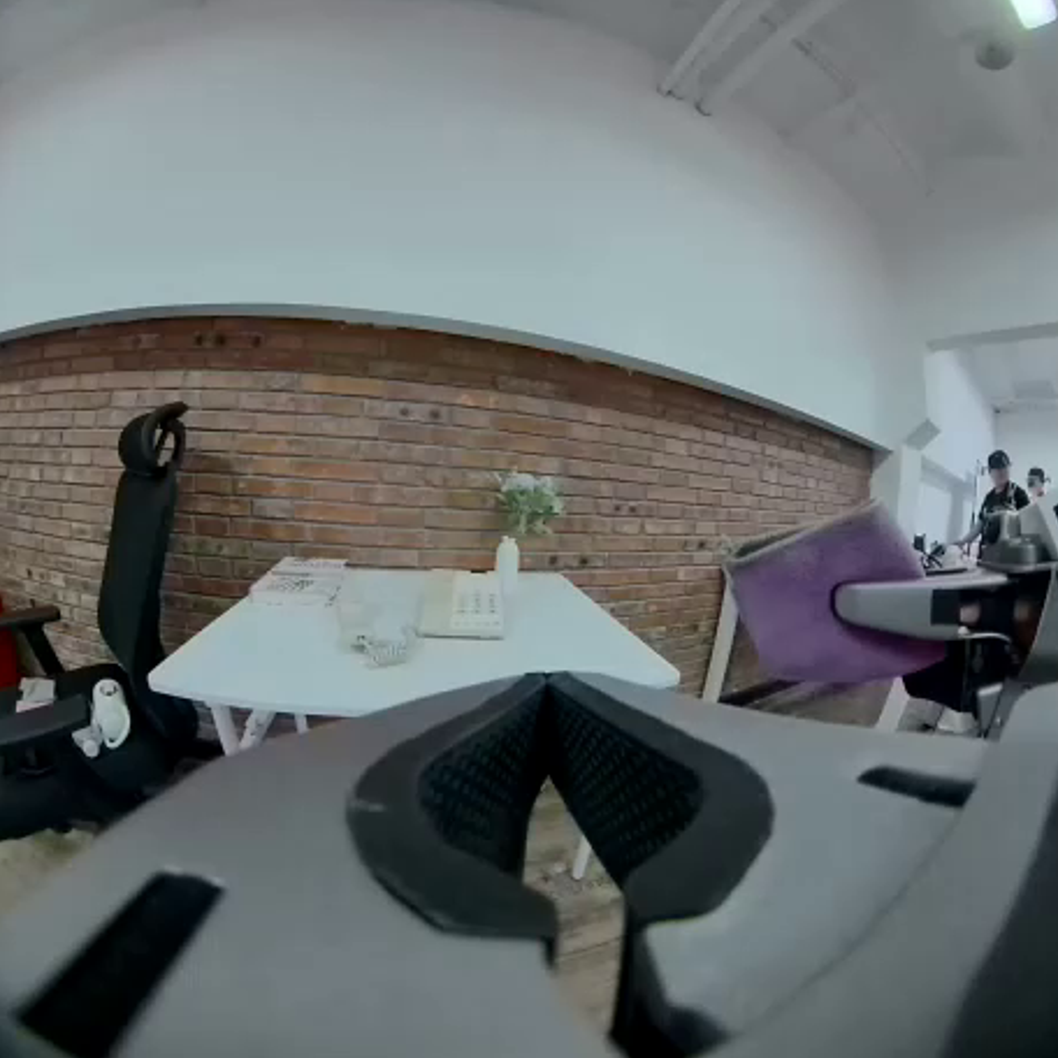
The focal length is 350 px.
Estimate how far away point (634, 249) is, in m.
0.94
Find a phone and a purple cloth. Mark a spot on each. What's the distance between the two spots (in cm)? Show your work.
Phone: pixel (460, 602), depth ≈ 66.6 cm
Purple cloth: pixel (785, 578), depth ≈ 19.9 cm
Difference in the image plane ≈ 34.6 cm
Depth difference = 66.6 - 19.9 = 46.7 cm
Straight-line distance = √(difference in the image plane² + depth difference²) = √(34.6² + 46.7²) = 58.1 cm
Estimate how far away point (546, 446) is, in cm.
106.1
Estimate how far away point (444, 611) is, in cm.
63.1
